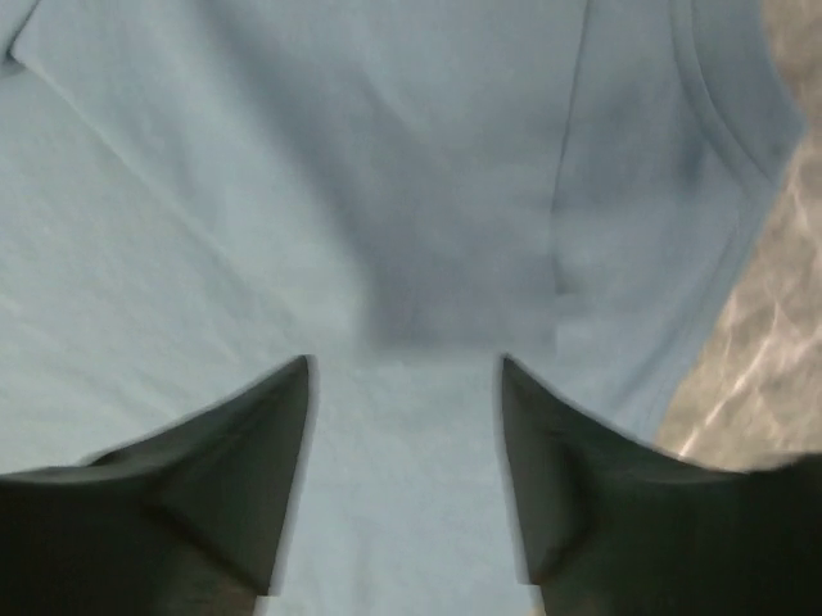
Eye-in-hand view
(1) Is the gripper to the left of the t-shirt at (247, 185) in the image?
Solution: No
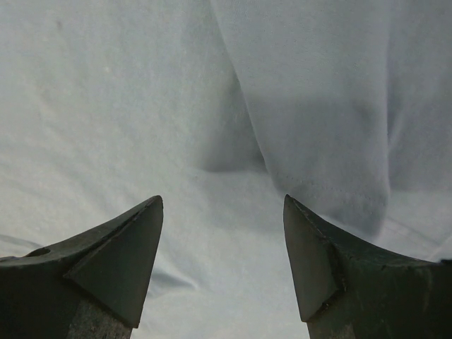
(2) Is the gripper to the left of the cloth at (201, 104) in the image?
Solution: No
